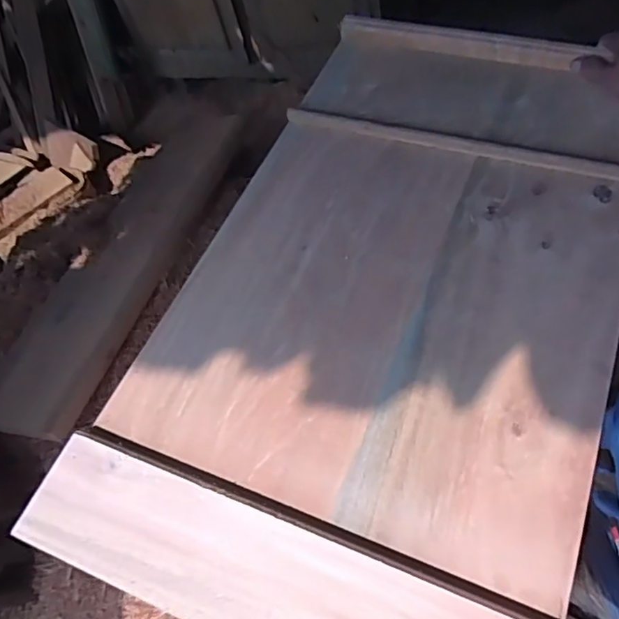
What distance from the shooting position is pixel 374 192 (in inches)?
22.62

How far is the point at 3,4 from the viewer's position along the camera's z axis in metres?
2.250

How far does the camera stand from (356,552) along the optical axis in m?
0.378

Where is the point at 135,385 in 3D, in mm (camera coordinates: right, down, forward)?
(-157, 70, 504)

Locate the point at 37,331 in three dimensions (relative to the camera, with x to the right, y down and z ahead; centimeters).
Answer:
(-60.3, 5.2, 125.4)

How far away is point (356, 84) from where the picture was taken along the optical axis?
0.675 m

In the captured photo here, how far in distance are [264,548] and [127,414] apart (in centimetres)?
18.1

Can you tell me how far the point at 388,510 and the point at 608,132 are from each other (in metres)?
0.463

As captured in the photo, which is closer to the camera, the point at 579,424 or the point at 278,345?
the point at 579,424

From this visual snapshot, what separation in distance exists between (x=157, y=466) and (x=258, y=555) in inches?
4.44

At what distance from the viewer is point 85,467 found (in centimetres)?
45.2

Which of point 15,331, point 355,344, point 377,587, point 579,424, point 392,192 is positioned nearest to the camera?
point 377,587

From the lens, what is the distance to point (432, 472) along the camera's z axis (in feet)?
1.350

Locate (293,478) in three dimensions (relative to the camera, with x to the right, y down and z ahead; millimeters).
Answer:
(-11, 135, 431)

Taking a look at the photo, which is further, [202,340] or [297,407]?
[202,340]

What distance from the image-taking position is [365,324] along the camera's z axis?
0.495m

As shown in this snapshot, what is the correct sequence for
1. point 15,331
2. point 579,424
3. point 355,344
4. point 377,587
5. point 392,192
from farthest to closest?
point 15,331
point 392,192
point 355,344
point 579,424
point 377,587

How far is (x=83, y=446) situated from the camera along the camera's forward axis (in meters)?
0.459

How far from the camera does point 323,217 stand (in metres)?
0.576

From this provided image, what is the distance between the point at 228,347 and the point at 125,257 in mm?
937

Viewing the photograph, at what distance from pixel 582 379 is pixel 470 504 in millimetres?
141

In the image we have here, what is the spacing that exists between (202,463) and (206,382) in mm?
74
